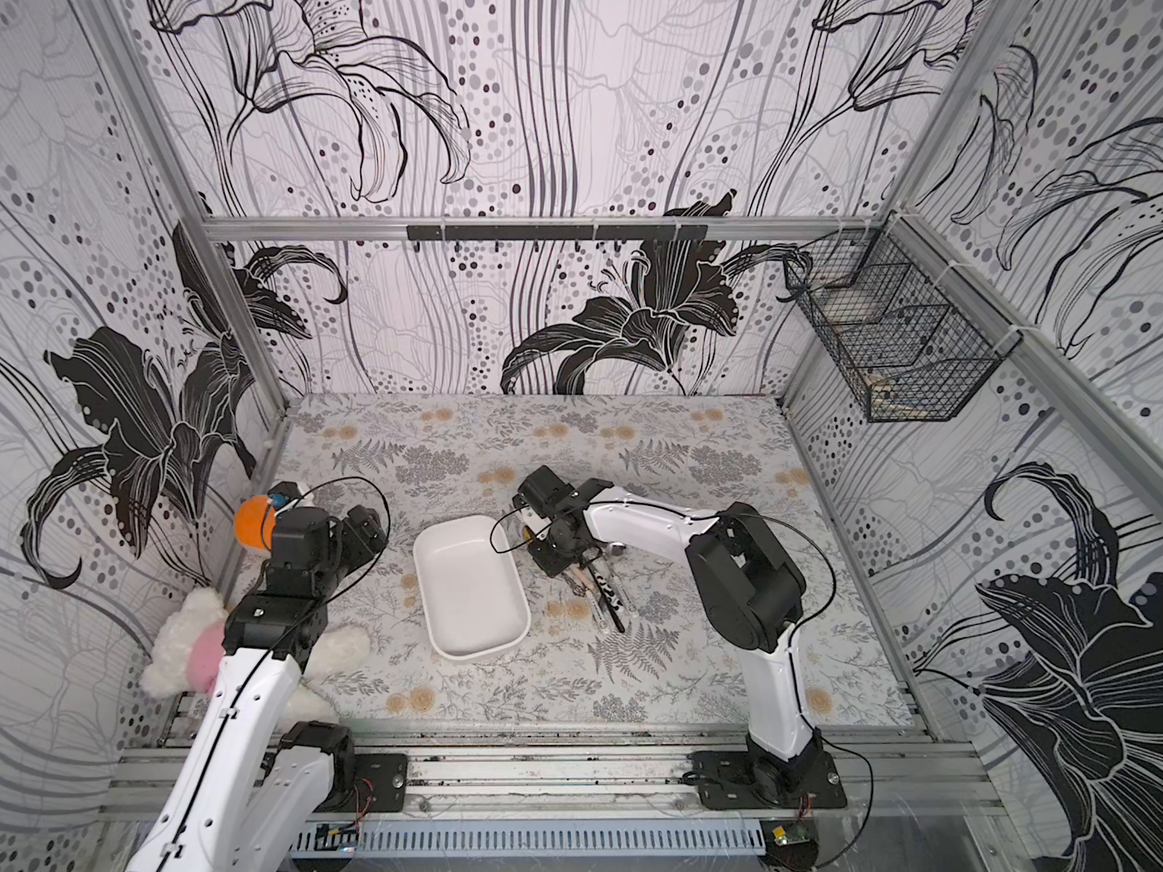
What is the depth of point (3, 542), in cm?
59.4
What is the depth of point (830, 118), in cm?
82.9
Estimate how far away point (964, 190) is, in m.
0.799
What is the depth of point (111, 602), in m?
0.760
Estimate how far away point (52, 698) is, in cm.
67.1
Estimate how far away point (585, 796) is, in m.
0.741
